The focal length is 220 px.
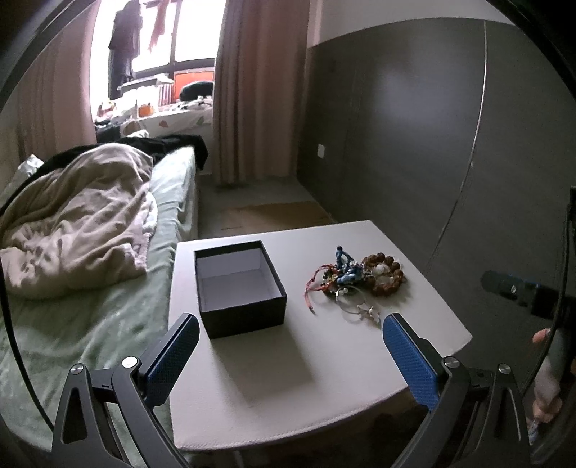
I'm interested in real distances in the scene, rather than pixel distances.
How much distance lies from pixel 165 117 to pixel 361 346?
1.83 meters

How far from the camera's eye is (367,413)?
0.649 ft

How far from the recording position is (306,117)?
1492mm

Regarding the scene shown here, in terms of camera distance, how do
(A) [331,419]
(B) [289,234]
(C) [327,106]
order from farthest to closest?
(C) [327,106] > (B) [289,234] > (A) [331,419]

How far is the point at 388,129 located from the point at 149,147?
116.7cm

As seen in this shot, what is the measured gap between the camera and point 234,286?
1.084ft

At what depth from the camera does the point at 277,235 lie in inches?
17.70

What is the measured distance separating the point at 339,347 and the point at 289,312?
8.6 centimetres

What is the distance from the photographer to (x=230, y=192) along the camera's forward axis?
1608 millimetres

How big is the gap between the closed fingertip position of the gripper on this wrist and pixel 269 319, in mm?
154

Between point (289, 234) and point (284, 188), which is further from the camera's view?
point (284, 188)

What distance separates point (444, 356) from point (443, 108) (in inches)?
29.69

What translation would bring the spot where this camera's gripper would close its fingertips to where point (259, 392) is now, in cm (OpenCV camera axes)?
(-3.4, 12.5, 7.8)

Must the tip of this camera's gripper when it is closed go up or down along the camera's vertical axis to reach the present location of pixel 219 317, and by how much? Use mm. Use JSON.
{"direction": "down", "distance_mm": 43}

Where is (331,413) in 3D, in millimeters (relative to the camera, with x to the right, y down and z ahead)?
(45, 179, 191)

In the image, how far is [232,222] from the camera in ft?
4.24

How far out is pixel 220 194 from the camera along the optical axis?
1.58m

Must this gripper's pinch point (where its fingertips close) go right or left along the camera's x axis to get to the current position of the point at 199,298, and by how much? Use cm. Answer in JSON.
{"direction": "left", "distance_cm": 10.5}

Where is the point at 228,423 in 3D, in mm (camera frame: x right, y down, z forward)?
(-65, 183, 174)

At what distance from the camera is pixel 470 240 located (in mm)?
529

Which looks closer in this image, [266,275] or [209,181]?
[266,275]

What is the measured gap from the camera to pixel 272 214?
1400 mm

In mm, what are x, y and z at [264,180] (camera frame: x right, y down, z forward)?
(-217, -597, 1823)

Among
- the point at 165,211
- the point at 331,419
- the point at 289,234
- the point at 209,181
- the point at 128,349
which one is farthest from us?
the point at 209,181

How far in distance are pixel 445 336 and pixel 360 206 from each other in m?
0.92

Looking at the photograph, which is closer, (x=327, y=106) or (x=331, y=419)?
(x=331, y=419)

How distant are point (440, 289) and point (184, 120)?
74.23 inches
